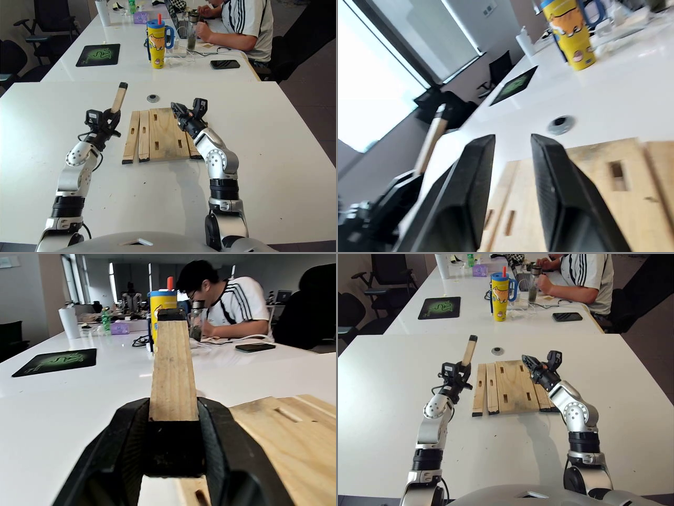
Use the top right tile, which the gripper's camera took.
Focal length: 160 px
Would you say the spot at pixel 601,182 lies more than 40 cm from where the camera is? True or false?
False
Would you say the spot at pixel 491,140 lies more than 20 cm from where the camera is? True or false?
False
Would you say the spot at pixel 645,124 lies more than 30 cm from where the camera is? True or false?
False
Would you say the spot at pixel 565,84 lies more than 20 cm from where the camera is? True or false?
True
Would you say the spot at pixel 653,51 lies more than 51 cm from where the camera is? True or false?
False
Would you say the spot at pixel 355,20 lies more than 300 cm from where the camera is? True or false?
False
